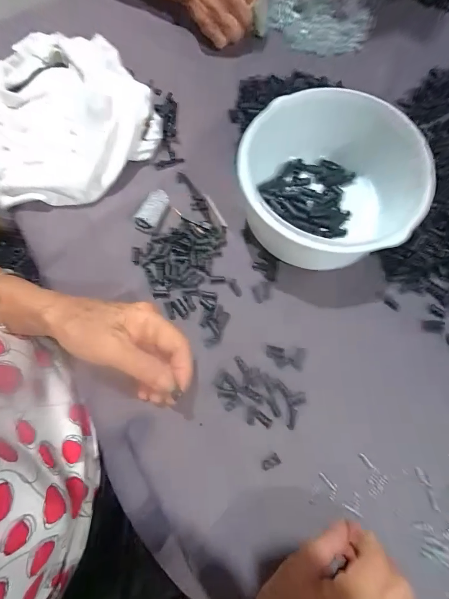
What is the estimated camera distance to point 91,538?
0.997 ft

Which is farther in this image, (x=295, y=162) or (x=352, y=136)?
(x=295, y=162)

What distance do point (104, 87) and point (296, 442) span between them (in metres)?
0.402

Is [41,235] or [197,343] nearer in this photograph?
[197,343]

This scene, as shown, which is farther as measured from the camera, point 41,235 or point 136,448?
point 41,235

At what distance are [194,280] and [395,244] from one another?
18.1 cm

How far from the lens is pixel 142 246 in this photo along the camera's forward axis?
0.326 m

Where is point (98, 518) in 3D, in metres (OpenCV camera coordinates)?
(-0.132, 0.229, 0.310)

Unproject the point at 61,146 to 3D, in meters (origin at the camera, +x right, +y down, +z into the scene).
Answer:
(-0.172, -0.160, 0.327)

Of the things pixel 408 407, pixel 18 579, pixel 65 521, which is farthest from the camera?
pixel 408 407

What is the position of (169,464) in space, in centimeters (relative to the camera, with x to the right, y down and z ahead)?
(-5.1, 15.0, 27.3)

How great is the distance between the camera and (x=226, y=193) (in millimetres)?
344

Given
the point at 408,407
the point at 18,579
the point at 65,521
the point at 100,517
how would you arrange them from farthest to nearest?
the point at 100,517, the point at 408,407, the point at 65,521, the point at 18,579

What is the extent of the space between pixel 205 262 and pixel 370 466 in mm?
242

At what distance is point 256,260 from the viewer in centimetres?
32.4

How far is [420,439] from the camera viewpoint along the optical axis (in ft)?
0.892

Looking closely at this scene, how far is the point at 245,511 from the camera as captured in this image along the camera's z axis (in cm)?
25.8

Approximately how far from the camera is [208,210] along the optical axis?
34.0cm

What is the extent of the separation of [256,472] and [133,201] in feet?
0.991

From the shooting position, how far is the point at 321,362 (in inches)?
11.63

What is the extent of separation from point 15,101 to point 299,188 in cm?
32.4

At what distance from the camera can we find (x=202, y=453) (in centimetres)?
27.4

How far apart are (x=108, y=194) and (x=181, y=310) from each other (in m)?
0.159
